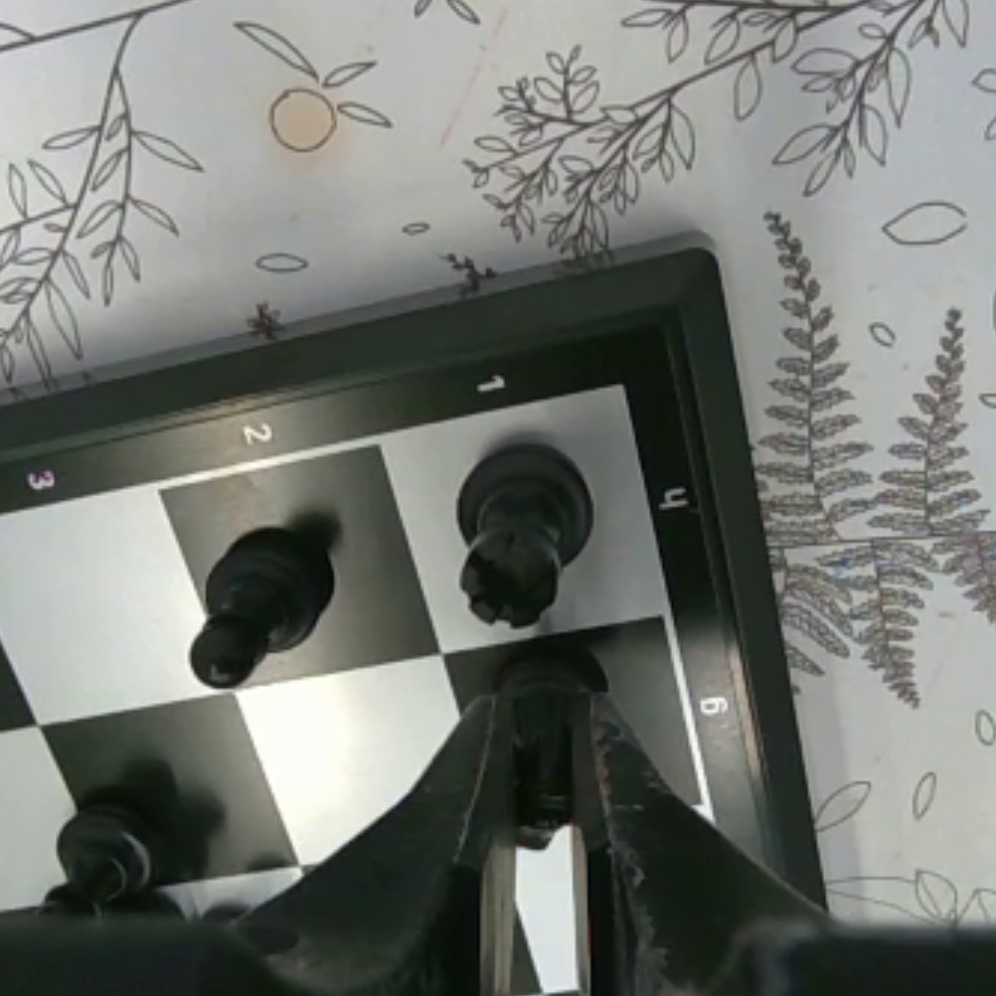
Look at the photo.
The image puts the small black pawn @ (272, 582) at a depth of 15 centimetres.
